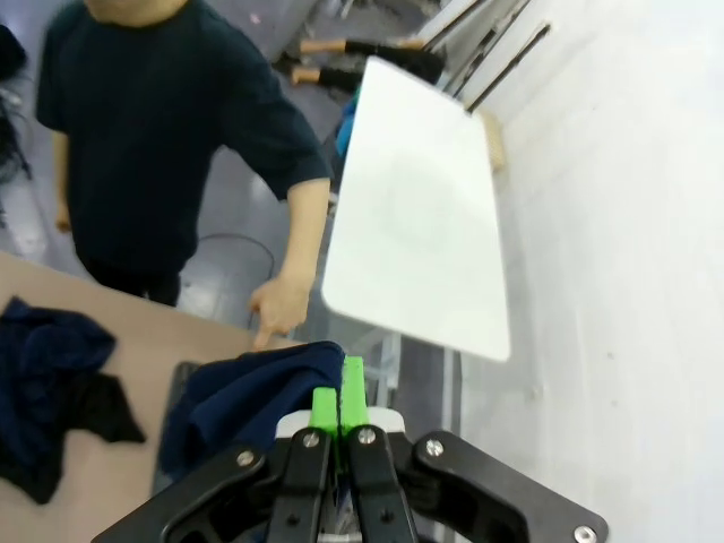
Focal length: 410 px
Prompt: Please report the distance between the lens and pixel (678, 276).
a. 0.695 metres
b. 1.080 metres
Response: b.

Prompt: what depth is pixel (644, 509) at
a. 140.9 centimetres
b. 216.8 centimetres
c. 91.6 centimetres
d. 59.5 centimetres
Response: c.

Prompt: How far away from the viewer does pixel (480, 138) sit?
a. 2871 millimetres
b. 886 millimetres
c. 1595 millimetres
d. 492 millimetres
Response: c.

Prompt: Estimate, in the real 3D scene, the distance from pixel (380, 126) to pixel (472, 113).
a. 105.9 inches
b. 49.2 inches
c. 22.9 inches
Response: c.

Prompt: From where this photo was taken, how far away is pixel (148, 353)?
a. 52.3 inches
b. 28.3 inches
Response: b.

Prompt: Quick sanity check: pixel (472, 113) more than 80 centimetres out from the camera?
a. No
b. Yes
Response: b.

